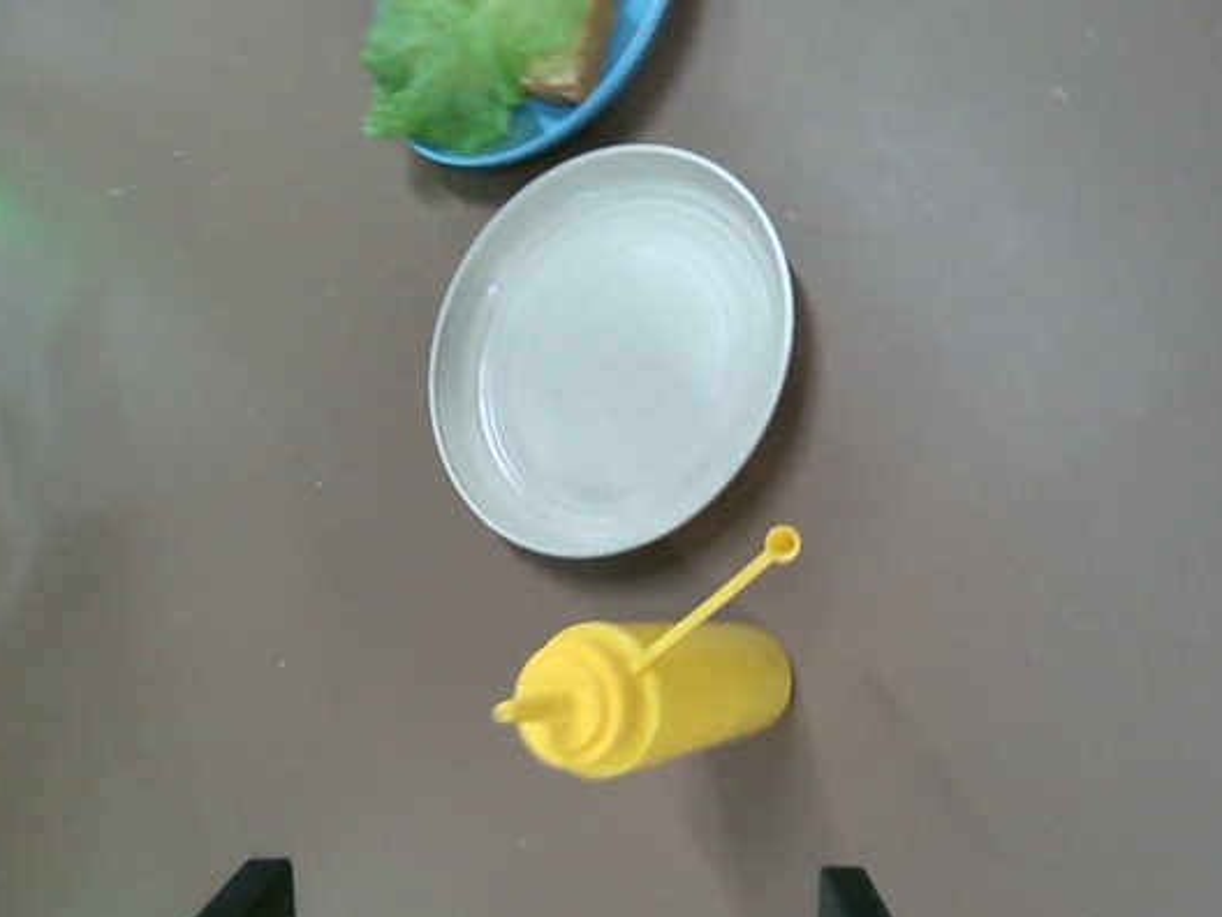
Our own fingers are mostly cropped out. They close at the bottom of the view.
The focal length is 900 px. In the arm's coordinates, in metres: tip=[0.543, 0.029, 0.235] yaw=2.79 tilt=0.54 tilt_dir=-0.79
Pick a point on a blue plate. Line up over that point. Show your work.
Blue plate: pixel (542, 126)
Spot straight below the gripper: (866, 751)
Offset right in the picture ≈ -0.157 m
Offset up in the picture ≈ 0.323 m
Picture right, in the arm's axes = (cos(yaw), sin(yaw)) = (cos(2.79), sin(2.79)) = (-0.939, 0.344)
Picture up, in the arm's axes = (-sin(yaw), cos(yaw)) = (-0.344, -0.939)
Move = offset right × picture right + offset up × picture up = -0.157 × (-0.939, 0.344) + 0.323 × (-0.344, -0.939) = (0.036, -0.357) m
Target = tip + move = (0.543, 0.029) + (0.036, -0.357) = (0.579, -0.328) m
Length of the move = √(0.036² + (-0.357)²) = 0.359 m
Lined up before the move (within 0.02 m)? 0.359 ≥ 0.02, so no
